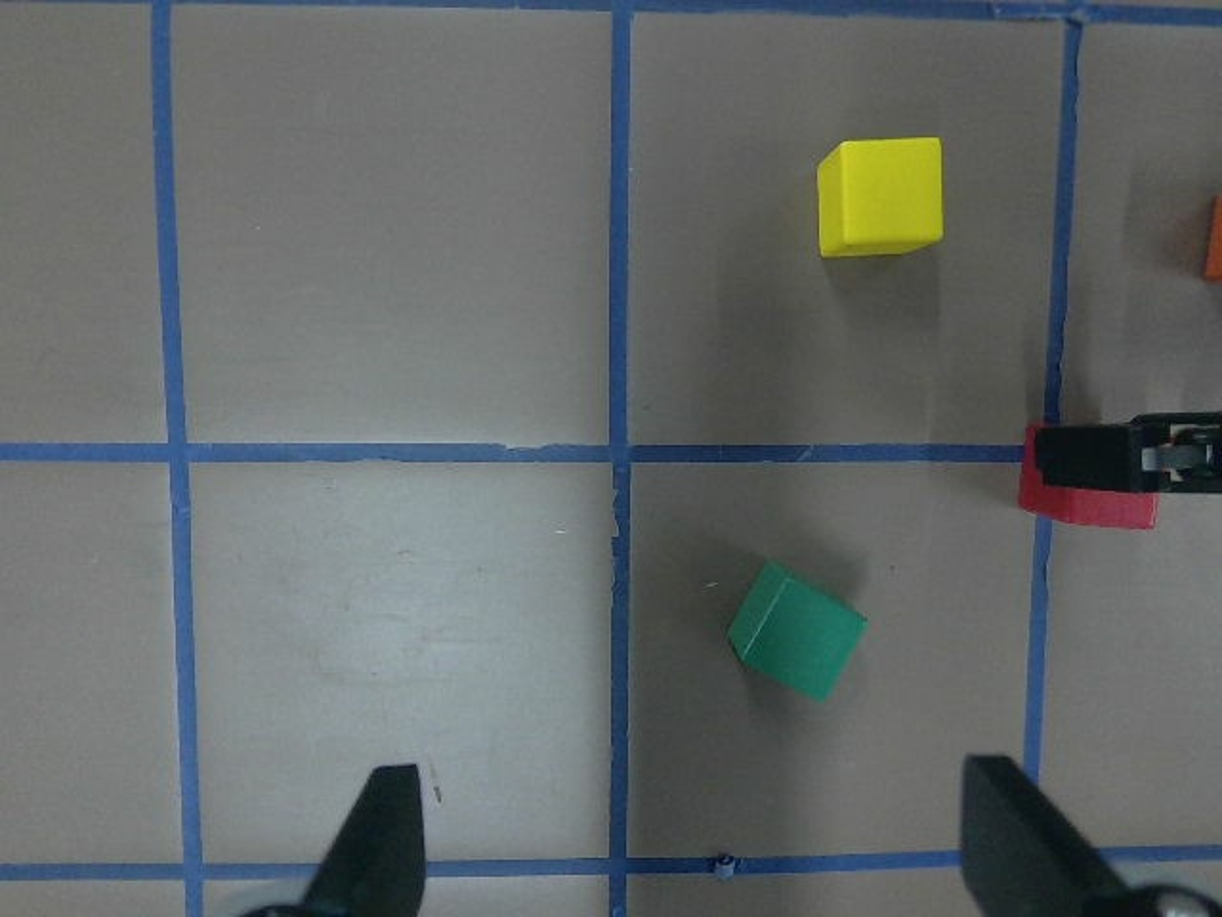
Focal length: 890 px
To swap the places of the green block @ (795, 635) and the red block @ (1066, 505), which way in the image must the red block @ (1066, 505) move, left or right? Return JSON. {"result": "left"}
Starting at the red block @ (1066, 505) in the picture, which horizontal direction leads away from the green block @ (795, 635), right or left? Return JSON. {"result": "right"}
